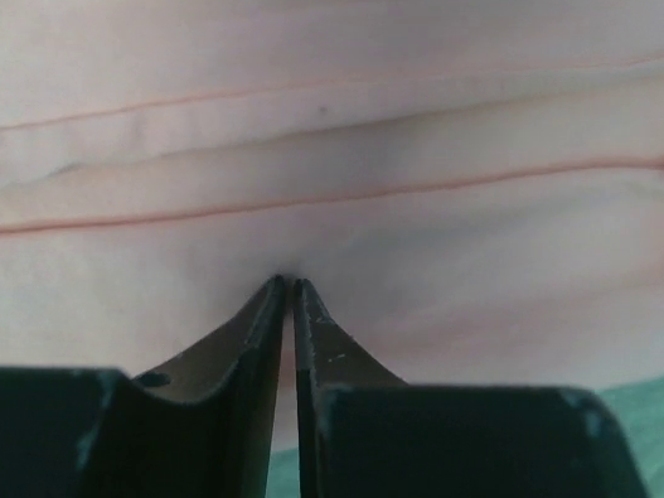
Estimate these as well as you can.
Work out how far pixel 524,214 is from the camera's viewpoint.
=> 16.0 centimeters
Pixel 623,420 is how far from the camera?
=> 22.0 centimeters
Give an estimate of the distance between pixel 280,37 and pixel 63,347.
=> 10.9 centimeters
